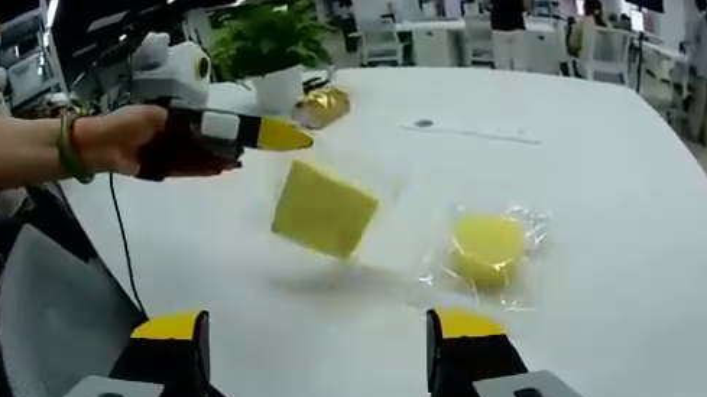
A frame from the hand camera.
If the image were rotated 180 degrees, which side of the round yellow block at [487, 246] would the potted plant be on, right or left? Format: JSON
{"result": "right"}
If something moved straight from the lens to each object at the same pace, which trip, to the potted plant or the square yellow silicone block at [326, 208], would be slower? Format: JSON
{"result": "the potted plant"}
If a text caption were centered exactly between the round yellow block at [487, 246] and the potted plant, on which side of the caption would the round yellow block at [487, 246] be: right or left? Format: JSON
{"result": "right"}
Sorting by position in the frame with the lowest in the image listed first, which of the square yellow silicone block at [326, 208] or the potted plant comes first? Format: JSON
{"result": "the square yellow silicone block"}
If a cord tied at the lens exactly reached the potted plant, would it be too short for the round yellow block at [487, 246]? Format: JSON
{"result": "no"}
